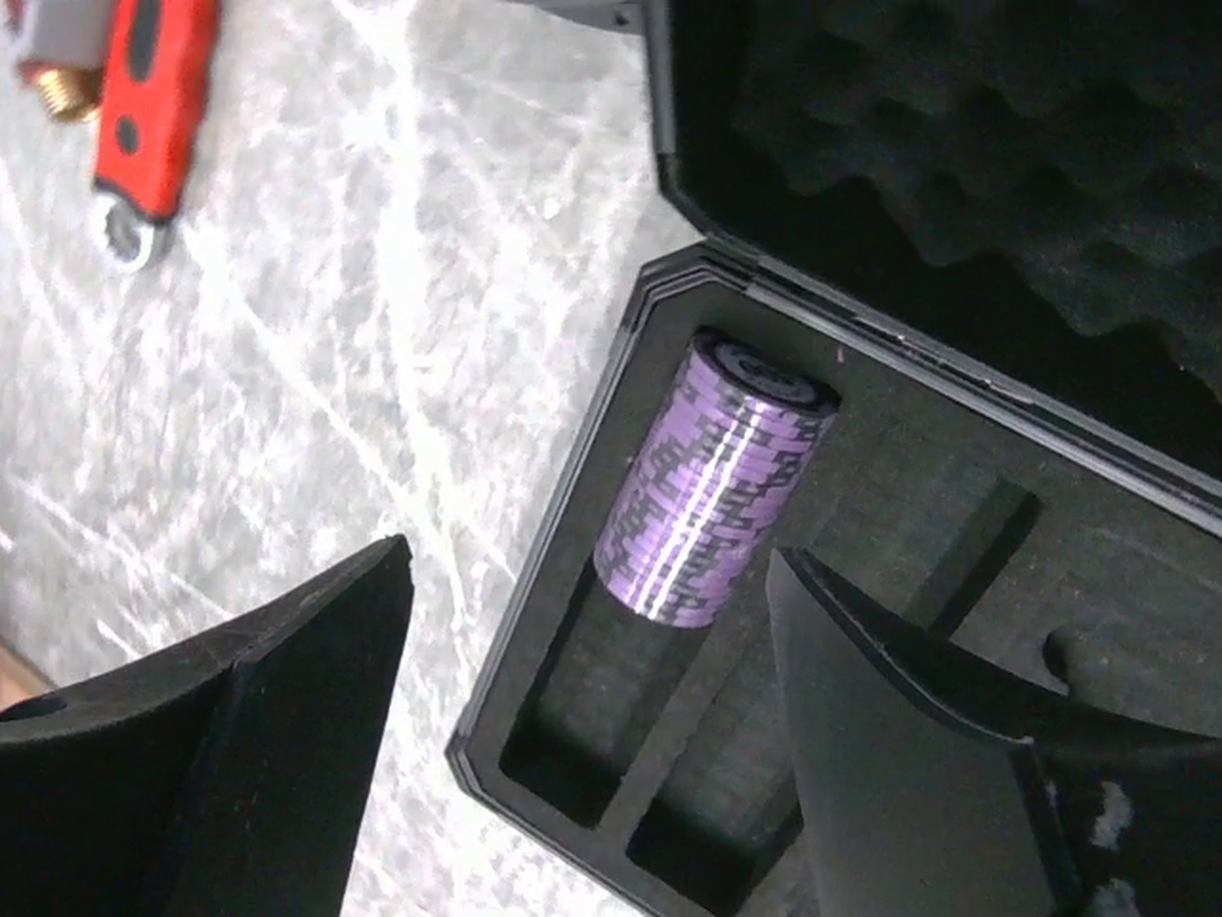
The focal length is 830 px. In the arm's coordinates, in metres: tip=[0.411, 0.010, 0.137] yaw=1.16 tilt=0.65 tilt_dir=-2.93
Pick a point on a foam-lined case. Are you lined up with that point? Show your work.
Foam-lined case: pixel (1140, 526)
Where the gripper would land, going straight down: (691, 456)
Error right in the picture: about 0.099 m
Error up in the picture: about -0.009 m
Picture right, in the arm's axes = (cos(yaw), sin(yaw)) = (cos(1.16), sin(1.16)) = (0.399, 0.917)
Picture up, in the arm's axes = (-sin(yaw), cos(yaw)) = (-0.917, 0.399)
Move = error right * picture right + error up * picture up = 0.099 * (0.399, 0.917) + (-0.009) * (-0.917, 0.399) = (0.048, 0.087) m
Target = tip + move = (0.411, 0.010) + (0.048, 0.087) = (0.459, 0.097) m
Length of the move = sqrt(0.048^2 + 0.087^2) = 0.099 m
Lined up (within 0.02 m)? 0.099 >= 0.02, so no
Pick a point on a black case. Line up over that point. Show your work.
Black case: pixel (959, 453)
Where the gripper would land, going straight down: (691, 456)
Error right in the picture: about 0.059 m
Error up in the picture: about 0.003 m
Picture right, in the arm's axes = (cos(yaw), sin(yaw)) = (cos(1.16), sin(1.16)) = (0.399, 0.917)
Picture up, in the arm's axes = (-sin(yaw), cos(yaw)) = (-0.917, 0.399)
Move = error right * picture right + error up * picture up = 0.059 * (0.399, 0.917) + 0.003 * (-0.917, 0.399) = (0.021, 0.055) m
Target = tip + move = (0.411, 0.010) + (0.021, 0.055) = (0.432, 0.065) m
Length of the move = sqrt(0.021^2 + 0.055^2) = 0.059 m
Lined up to begin with (within 0.02 m)? 0.059 >= 0.02, so no
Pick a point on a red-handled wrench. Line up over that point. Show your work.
Red-handled wrench: pixel (146, 180)
Where the gripper would land, going straight down: (691, 456)
Error right in the picture: about -0.229 m
Error up in the picture: about 0.058 m
Picture right, in the arm's axes = (cos(yaw), sin(yaw)) = (cos(1.16), sin(1.16)) = (0.399, 0.917)
Picture up, in the arm's axes = (-sin(yaw), cos(yaw)) = (-0.917, 0.399)
Move = error right * picture right + error up * picture up = -0.229 * (0.399, 0.917) + 0.058 * (-0.917, 0.399) = (-0.145, -0.187) m
Target = tip + move = (0.411, 0.010) + (-0.145, -0.187) = (0.266, -0.177) m
Length of the move = sqrt((-0.145)^2 + (-0.187)^2) = 0.237 m
Lined up to begin with (within 0.02 m)? 0.237 >= 0.02, so no
